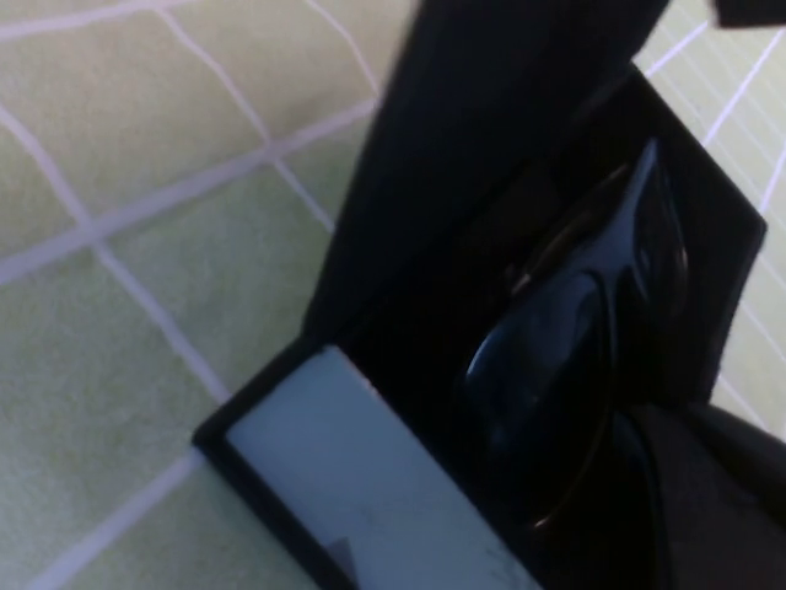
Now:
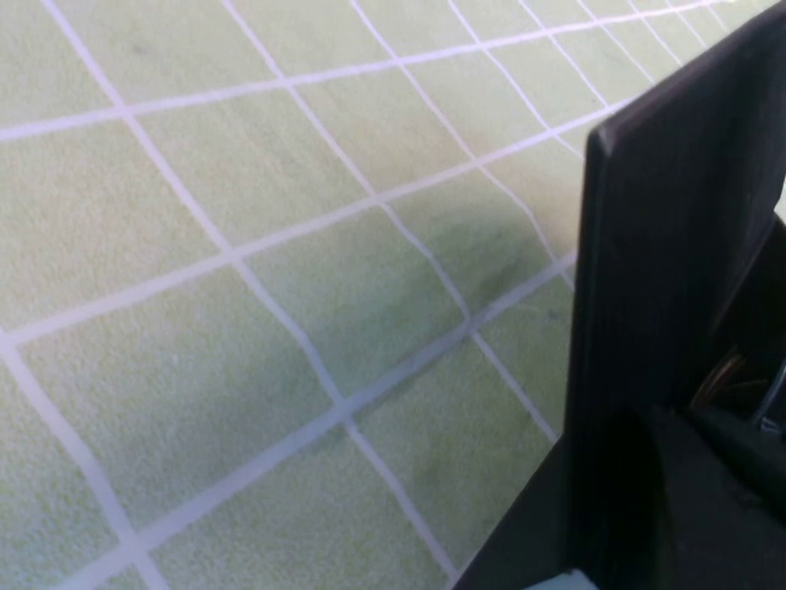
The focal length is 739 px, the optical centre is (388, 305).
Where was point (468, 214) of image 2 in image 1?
[272, 31]
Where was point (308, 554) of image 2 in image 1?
[33, 391]
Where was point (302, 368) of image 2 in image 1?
[32, 179]
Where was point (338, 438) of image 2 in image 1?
[84, 263]
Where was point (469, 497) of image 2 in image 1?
[261, 331]
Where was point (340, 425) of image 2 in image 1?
[87, 249]
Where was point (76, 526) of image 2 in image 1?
out of view
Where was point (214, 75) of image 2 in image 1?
out of view
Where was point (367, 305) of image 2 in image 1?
[130, 115]
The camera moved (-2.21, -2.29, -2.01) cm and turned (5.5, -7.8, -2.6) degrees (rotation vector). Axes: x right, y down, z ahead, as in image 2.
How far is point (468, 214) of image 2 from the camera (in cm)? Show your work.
In image 1: (272, 31)
Lens distortion: small
Without the rotation = (272, 31) rotated by (-5.5, 7.8, 2.6) degrees = (386, 109)
Disparity in y = 109 - 214 = -105 px
Pixels from centre = 109 - 305 = -196 px
Depth = (focal length · move down - pixels from centre · move ahead) / disparity = (739 · (-2.29) - (-196) · (-2.01)) / (-105) = (-1692.31 - 393.96) / (-105) = -2086.27 / (-105) = 19.9 cm
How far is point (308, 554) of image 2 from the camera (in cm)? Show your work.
In image 1: (33, 391)
Lens distortion: small
Without the rotation = (33, 391) rotated by (-5.5, 7.8, 2.6) degrees = (141, 444)
Disparity in x = 141 - 308 = -167 px
Pixels from centre = 141 - 388 = -247 px
Depth = (focal length · move right - pixels from centre · move ahead) / disparity = (739 · (-2.21) - (-247) · (-2.01)) / (-167) = (-1633.19 - 496.47) / (-167) = -2129.66 / (-167) = 12.8 cm
